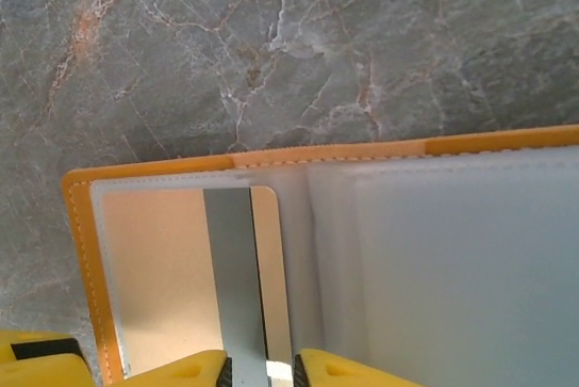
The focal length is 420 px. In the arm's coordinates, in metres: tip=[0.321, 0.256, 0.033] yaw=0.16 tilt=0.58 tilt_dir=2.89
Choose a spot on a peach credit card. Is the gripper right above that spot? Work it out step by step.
Peach credit card: pixel (192, 257)
Spot straight below the gripper: (274, 356)
Offset right in the picture ≈ -0.024 m
Offset up in the picture ≈ 0.020 m
Picture right, in the arm's axes = (cos(yaw), sin(yaw)) = (cos(0.16), sin(0.16)) = (0.987, 0.159)
Picture up, in the arm's axes = (-sin(yaw), cos(yaw)) = (-0.159, 0.987)
Move = offset right × picture right + offset up × picture up = -0.024 × (0.987, 0.159) + 0.020 × (-0.159, 0.987) = (-0.027, 0.016) m
New position = tip + move = (0.321, 0.256) + (-0.027, 0.016) = (0.294, 0.272) m
Distance to move = √((-0.027)² + 0.016²) = 0.031 m
Lined up (within 0.02 m)? 0.031 ≥ 0.02, so no
